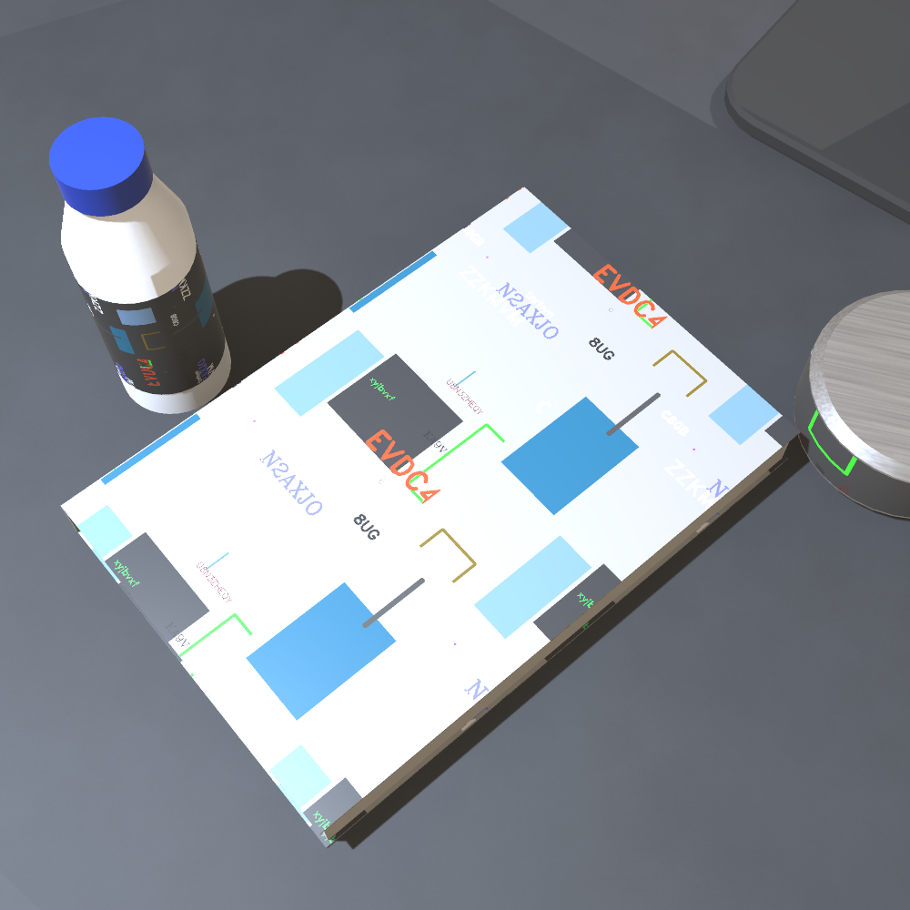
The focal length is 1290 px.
- What is the distance between the camera and the book seen at (x=426, y=502)? Tell me briefly.
- 468 millimeters from the camera.
- How far back from the lens is the bottle seen at (x=138, y=267)? Tell me briefly.
- Close to 432 millimeters.
- dist the book seen at (x=426, y=502) to the bottle seen at (x=138, y=267)? Tell me briefly.
- Looks like 129 millimeters.
- Checking: how far is the point at (x=246, y=619) from the point at (x=253, y=42)? Tell me briefly.
- About 297 millimeters.
- Based on this photo, what's the distance between the point at (x=427, y=180) and the point at (x=217, y=542)? Tell me briefly.
- approx 198 millimeters
- What depth would a depth sensor at the camera report for the point at (x=882, y=15)? Answer in a sentence.
- That's 597 millimeters.
- which one is more distant the point at (x=427, y=180) or the point at (x=217, y=542)
Answer in a sentence.
- The point at (x=427, y=180) is the farther one.
